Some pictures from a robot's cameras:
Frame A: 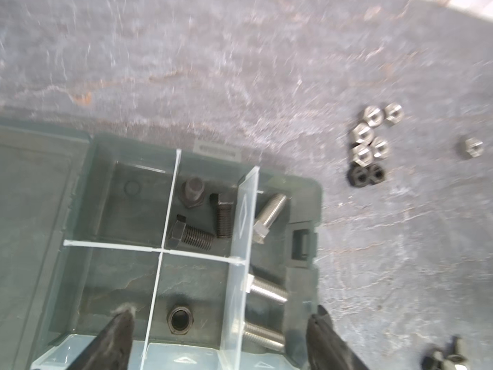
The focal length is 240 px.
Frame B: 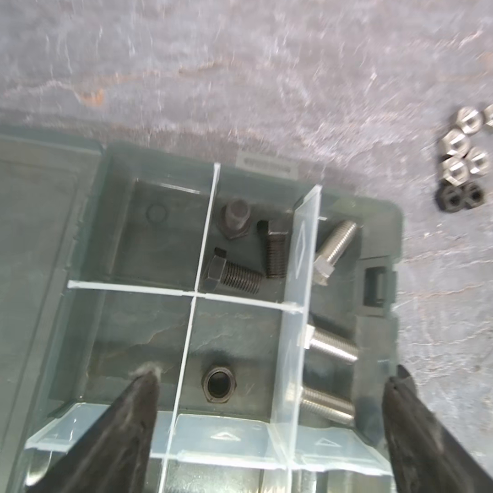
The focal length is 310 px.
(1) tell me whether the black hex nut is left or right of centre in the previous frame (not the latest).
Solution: right
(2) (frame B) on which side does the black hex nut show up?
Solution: right
